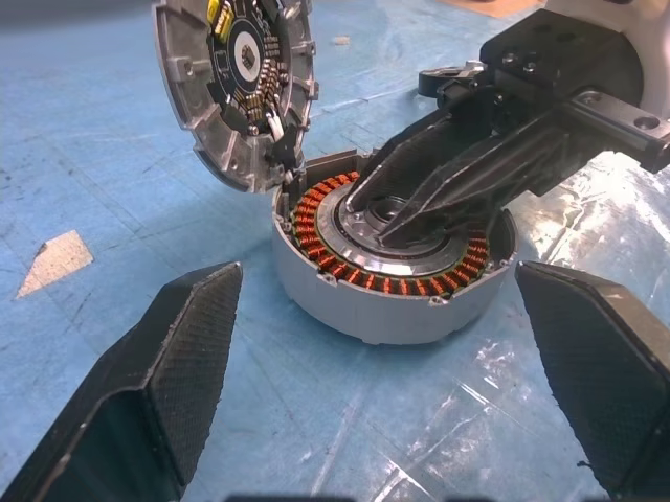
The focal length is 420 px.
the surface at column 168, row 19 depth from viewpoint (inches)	3.9
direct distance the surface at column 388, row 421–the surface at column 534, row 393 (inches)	2.2
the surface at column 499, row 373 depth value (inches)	6.1
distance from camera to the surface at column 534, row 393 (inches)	5.9
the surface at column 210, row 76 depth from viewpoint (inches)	4.6
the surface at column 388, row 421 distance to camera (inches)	5.3
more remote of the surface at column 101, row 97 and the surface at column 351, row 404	surface at column 101, row 97
